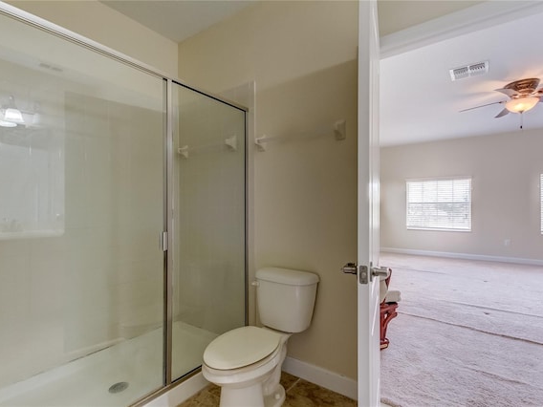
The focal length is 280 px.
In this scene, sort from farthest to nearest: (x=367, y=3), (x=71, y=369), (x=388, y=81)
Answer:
(x=388, y=81)
(x=71, y=369)
(x=367, y=3)

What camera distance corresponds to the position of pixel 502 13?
1.22 meters

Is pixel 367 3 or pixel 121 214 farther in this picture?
pixel 121 214

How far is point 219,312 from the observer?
2144mm

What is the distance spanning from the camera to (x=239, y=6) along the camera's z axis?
2.08 m

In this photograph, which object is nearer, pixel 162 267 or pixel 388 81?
pixel 162 267

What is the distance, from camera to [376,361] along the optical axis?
1172mm

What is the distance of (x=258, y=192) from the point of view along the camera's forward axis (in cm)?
205

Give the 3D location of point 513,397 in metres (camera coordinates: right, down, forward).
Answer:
(1.45, 1.16, 1.59)

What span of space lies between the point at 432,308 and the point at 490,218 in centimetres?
349

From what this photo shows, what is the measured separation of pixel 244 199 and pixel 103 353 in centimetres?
138

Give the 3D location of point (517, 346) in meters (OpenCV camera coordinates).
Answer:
(1.99, 1.15, 2.14)

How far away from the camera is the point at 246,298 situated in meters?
2.10

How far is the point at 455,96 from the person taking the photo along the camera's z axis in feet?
11.1

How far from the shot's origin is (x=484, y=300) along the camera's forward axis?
3156 mm

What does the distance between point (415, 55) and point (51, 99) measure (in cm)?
287

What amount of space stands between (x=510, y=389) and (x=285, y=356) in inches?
55.8

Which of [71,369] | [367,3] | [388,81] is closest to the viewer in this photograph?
[367,3]

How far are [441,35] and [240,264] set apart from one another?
6.13ft

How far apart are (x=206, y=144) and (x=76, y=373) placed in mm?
1702

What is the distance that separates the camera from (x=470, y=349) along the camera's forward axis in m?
2.13

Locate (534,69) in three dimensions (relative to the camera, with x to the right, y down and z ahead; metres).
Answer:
(2.61, -1.33, 2.62)

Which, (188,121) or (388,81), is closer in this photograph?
(188,121)
